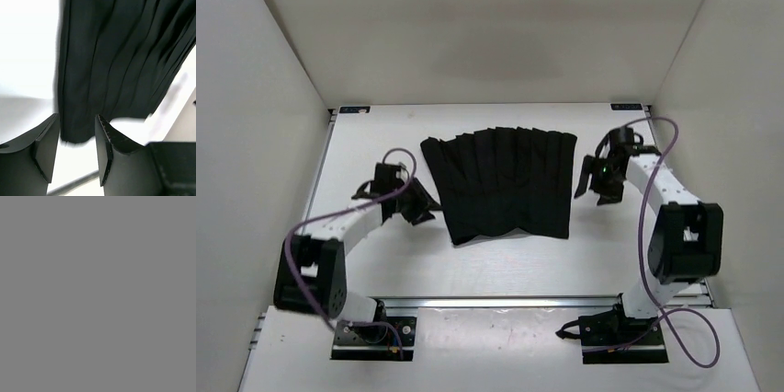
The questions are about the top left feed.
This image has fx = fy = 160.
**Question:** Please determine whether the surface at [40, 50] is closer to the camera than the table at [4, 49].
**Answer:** No.

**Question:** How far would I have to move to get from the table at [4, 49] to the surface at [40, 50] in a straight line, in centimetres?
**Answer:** Around 3.6 centimetres, point to point.

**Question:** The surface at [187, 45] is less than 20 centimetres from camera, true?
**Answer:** No.

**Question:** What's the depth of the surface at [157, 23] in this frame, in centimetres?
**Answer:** It's 28.0 centimetres away.

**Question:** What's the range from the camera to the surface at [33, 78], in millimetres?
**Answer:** 173 millimetres from the camera.

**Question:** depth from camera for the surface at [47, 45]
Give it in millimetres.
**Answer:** 166 millimetres from the camera.

